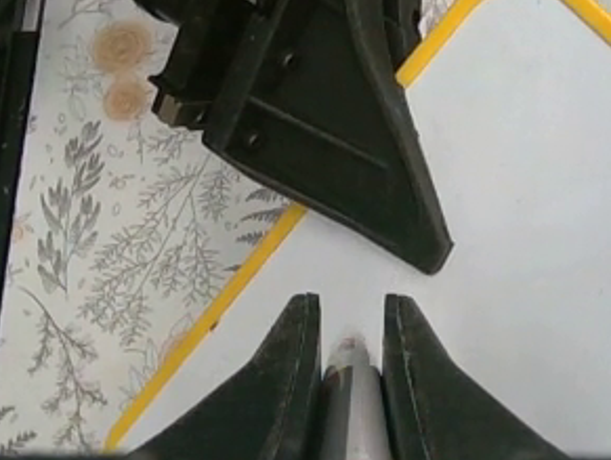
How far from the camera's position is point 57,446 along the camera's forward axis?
1.458 ft

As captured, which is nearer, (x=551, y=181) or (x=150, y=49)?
(x=551, y=181)

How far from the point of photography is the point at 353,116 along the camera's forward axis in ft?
0.844

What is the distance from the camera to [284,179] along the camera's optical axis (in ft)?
0.891

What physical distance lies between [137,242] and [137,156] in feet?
0.183

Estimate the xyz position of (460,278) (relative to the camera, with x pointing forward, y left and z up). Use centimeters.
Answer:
(25.7, -4.9, -1.5)

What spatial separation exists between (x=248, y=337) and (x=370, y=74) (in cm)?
11.1

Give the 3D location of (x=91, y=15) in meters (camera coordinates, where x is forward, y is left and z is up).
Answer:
(0.548, 0.140, 0.141)

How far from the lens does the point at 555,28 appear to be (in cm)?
22.9

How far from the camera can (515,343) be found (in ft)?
0.817

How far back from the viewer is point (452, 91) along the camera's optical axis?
248 millimetres

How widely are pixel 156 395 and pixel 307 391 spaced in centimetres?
24.1

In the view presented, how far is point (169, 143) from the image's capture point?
0.504 metres

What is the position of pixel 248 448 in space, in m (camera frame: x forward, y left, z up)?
(0.084, 0.006, -0.022)

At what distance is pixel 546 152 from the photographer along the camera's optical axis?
235 mm

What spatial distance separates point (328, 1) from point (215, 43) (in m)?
0.038

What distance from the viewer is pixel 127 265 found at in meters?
0.478

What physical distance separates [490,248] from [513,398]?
1.84 inches

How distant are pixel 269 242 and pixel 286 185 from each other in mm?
33
